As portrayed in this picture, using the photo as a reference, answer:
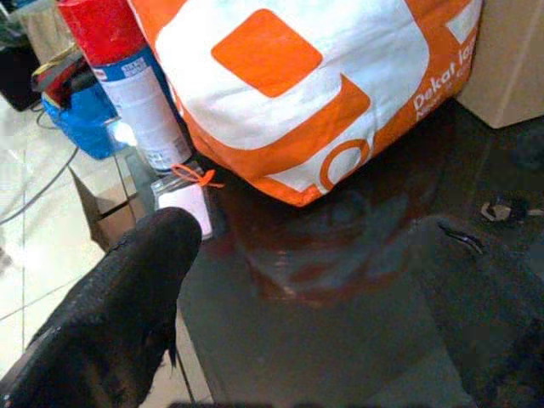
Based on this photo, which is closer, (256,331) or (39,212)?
(256,331)

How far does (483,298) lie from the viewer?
70 mm

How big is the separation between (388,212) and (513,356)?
0.877ft

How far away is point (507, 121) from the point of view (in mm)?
354

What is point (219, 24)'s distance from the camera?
0.221 metres

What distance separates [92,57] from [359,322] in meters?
0.319

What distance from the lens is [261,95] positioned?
254 millimetres

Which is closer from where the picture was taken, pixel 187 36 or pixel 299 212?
pixel 187 36

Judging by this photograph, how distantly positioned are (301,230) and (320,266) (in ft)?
0.135

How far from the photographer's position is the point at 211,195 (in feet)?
1.232

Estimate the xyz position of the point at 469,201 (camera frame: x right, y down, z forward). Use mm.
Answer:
(177, -6, 312)

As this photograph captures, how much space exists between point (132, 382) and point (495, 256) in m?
0.078

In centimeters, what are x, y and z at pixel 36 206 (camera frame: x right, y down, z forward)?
(-88.5, -0.2, 127.7)

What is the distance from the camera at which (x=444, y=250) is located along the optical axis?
83mm

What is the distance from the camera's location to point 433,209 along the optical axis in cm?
31.4

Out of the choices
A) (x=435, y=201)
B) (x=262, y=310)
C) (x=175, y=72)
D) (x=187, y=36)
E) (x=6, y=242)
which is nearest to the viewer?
(x=187, y=36)

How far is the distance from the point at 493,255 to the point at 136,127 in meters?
0.360

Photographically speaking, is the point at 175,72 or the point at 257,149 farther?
the point at 257,149

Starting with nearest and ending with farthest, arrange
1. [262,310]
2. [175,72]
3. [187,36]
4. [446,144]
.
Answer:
[187,36] → [175,72] → [262,310] → [446,144]

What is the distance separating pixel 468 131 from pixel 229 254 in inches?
11.06

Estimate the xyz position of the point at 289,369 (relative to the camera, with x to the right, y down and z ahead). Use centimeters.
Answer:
(1.1, 11.9, 25.4)

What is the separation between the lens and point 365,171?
0.356 meters

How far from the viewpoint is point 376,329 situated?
259mm
